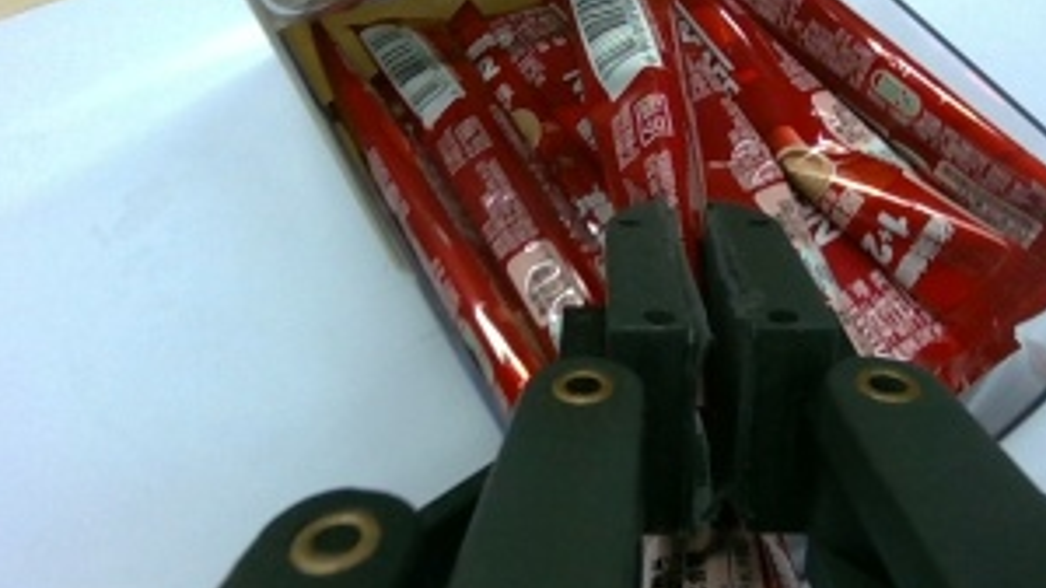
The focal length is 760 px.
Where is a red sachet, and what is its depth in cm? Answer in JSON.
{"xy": [988, 173], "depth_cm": 15.7}
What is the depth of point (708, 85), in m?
0.18
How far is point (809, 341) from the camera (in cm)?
7.7
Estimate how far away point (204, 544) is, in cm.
18.7
